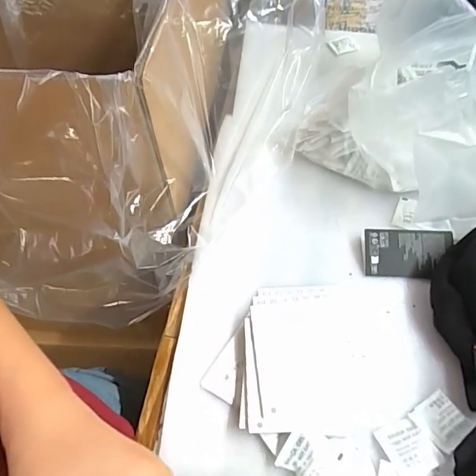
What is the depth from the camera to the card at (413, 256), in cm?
45.1
